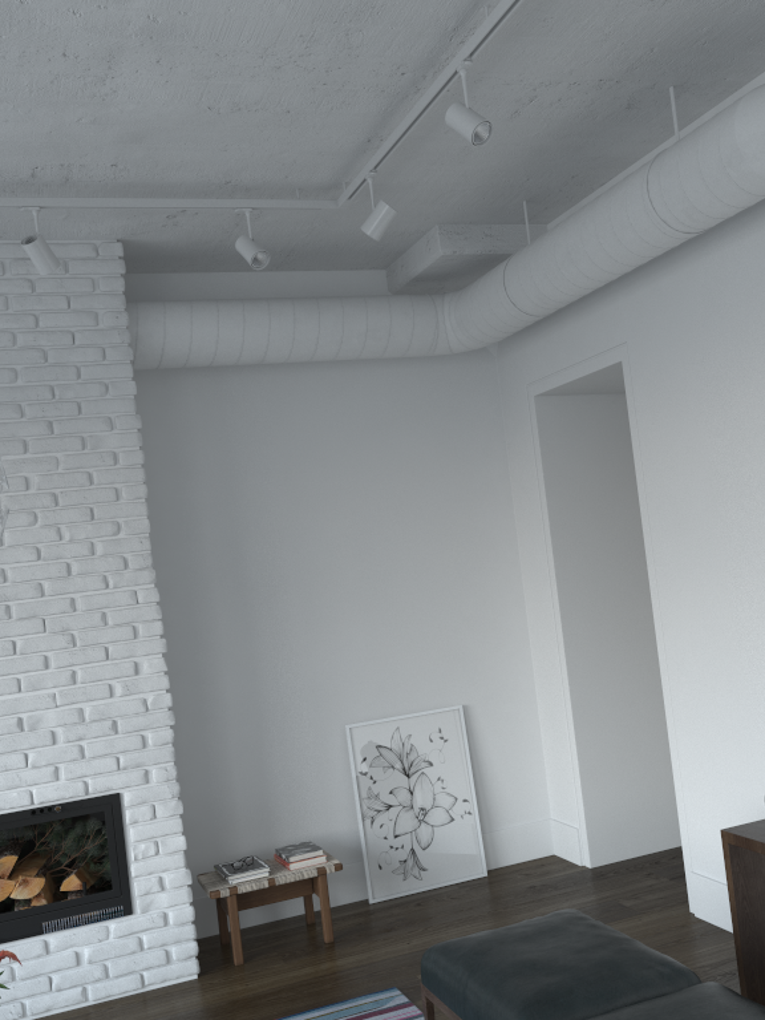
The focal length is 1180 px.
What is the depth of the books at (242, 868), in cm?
539.0
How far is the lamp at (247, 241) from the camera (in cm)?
469.0
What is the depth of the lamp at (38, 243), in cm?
437.9
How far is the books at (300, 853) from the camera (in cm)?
551.9
